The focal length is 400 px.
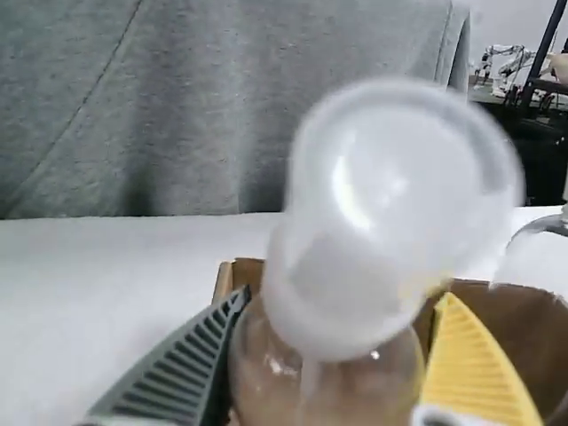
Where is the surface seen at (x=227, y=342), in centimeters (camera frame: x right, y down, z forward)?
(-1.4, 3.2, 10.1)

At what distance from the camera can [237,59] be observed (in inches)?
10.20

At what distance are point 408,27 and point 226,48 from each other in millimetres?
147

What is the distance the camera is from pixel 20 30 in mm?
218

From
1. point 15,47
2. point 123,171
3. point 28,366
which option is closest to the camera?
point 28,366

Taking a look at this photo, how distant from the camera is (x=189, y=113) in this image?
10.27 inches

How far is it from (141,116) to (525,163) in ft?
4.462

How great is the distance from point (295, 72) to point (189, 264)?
15.1 cm

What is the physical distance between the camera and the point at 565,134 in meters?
1.263

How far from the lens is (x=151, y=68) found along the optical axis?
244 millimetres

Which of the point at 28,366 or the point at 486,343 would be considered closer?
the point at 486,343

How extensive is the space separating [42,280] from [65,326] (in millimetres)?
39

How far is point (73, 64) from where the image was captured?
0.232 metres

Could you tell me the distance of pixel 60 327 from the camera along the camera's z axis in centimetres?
19.0

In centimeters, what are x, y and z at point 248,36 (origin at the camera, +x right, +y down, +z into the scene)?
(-2.2, -11.3, 25.6)

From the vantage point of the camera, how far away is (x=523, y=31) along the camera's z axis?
2.607 meters

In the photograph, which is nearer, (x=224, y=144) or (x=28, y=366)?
(x=28, y=366)
